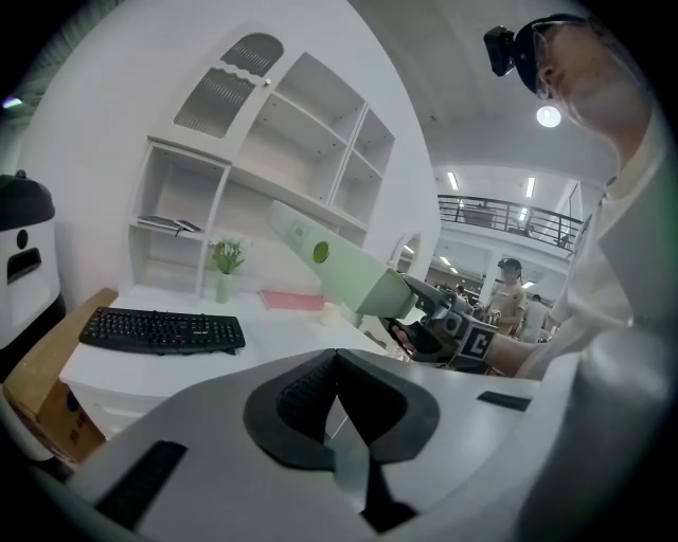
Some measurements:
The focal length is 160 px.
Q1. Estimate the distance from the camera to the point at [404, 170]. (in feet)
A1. about 4.1 feet

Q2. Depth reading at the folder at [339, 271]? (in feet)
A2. about 0.6 feet

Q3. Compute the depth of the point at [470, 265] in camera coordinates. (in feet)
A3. about 12.1 feet

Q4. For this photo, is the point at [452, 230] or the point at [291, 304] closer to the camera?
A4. the point at [291, 304]

